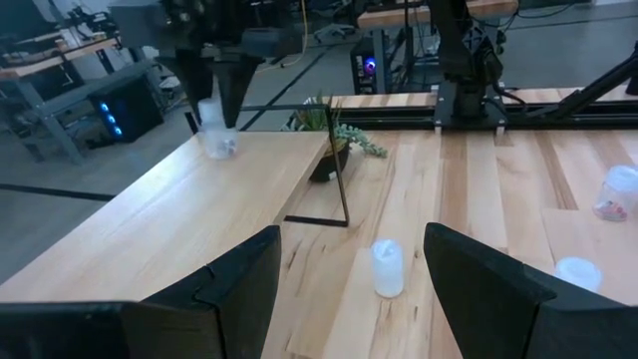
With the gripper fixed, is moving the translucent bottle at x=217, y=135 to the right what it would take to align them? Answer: Yes
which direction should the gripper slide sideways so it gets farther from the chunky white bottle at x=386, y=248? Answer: Left
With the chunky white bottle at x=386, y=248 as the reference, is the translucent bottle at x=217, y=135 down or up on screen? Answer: Up
